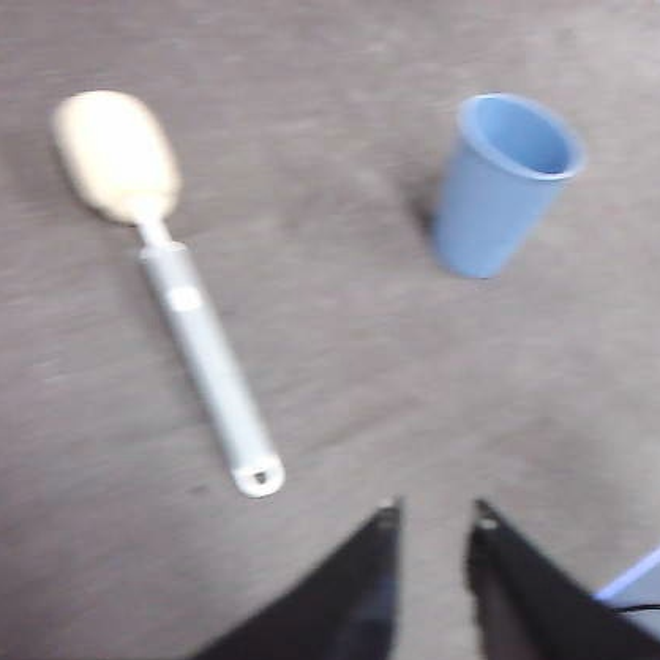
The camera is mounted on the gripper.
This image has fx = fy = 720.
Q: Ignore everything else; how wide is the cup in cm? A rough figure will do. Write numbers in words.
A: seven centimetres
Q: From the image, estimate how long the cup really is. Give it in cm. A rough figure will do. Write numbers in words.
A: twelve centimetres
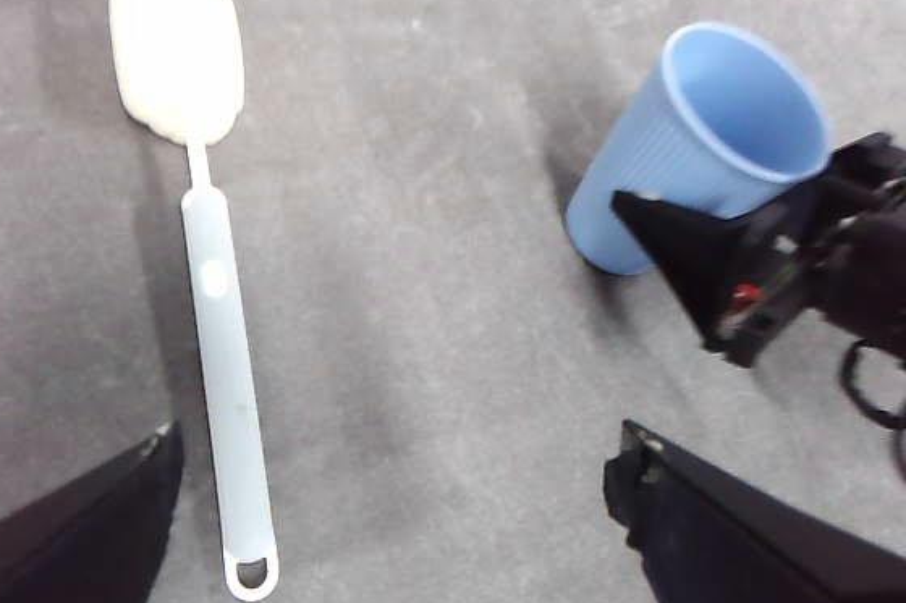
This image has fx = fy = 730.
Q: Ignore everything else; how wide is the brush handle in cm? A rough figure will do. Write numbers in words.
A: two centimetres
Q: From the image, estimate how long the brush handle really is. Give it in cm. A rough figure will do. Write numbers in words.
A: seventeen centimetres
